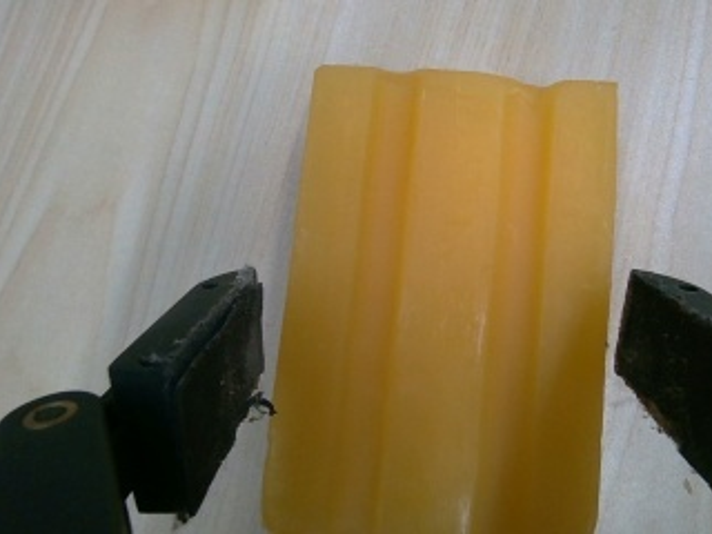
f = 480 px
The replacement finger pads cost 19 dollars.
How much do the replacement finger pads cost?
19 dollars
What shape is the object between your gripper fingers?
It is roughly rectangular, with two grooves running along its length.
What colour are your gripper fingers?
They are black.
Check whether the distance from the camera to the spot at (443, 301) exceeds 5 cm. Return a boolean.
True
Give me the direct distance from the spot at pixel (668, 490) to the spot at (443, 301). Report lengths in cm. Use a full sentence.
From the spot at pixel (668, 490) to the spot at (443, 301) it is 8.3 cm.
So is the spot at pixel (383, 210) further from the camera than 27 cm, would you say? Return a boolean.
False
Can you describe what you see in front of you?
A yellow-orange, slightly translucent grooved block lies on a pale surface with a wood-grain pattern. My two dark gripper fingers are open on either side of it, and they look worn and dirty.
